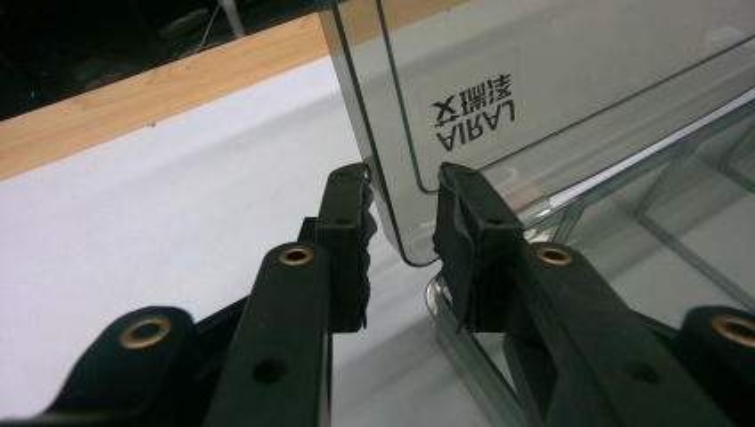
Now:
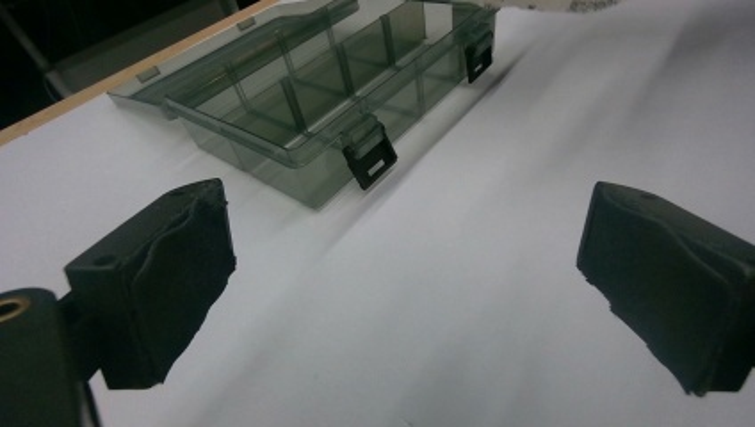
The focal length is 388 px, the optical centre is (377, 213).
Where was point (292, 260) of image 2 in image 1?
out of view
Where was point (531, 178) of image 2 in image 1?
out of view
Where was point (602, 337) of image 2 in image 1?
out of view
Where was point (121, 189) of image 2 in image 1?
hidden
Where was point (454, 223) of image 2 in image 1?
out of view
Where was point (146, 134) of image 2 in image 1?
hidden
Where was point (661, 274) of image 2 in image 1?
on the gripper
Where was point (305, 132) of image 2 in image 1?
out of view
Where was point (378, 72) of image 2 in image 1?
out of view
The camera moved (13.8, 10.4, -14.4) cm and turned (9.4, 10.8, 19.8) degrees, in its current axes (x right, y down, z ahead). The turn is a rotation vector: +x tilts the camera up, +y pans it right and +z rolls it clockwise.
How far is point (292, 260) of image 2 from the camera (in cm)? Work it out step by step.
Same point in image 1: out of view, so can't triangulate
Depth ≈ 18.5 cm
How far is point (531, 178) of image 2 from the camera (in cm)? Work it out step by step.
Same point in image 1: out of view, so can't triangulate
Depth ≈ 19.6 cm
